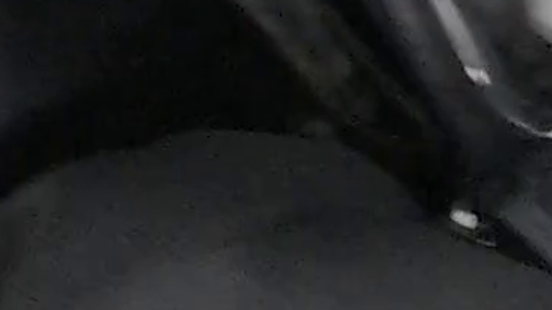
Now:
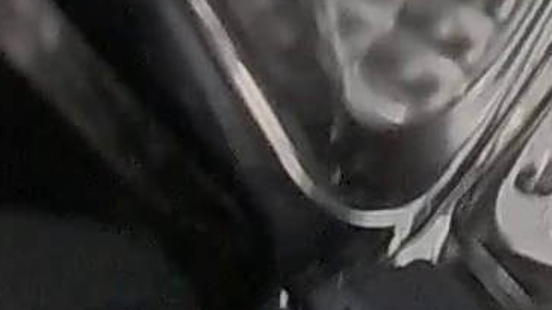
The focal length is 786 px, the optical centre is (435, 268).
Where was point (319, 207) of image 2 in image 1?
[507, 124]
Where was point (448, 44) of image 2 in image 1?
out of view
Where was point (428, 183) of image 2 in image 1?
out of view
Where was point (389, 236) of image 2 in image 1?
out of view
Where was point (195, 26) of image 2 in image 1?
out of view
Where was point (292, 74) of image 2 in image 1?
out of view
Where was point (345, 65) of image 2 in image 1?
out of view
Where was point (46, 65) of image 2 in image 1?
out of view
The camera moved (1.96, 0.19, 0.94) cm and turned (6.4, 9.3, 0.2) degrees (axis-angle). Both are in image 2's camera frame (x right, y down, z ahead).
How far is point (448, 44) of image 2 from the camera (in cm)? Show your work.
In image 1: out of view, so can't triangulate
Estimated depth ≈ 29.3 cm
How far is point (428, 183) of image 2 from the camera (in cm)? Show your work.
In image 1: out of view, so can't triangulate
Estimated depth ≈ 31.5 cm
